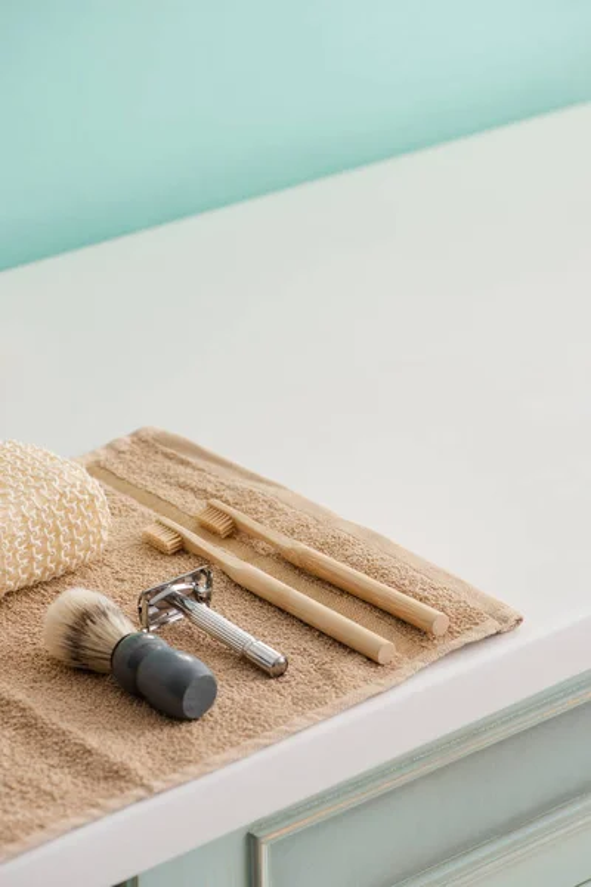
Find the distance between the shaving brush @ (x=126, y=654) and the camera. [centimeters] Roughly 113 centimetres
Tell me how far it is between the metal razor handle @ (x=229, y=634) and the surface at (x=386, y=750). [centimeters] Roughly 10 centimetres
If I'm looking through this camera, how far away is the black brush handle @ (x=163, y=676)? [centimeters] Roughly 111 centimetres
What's the range from the camera to the safety razor @ (x=204, y=617)? [centimeters] Roughly 118 centimetres
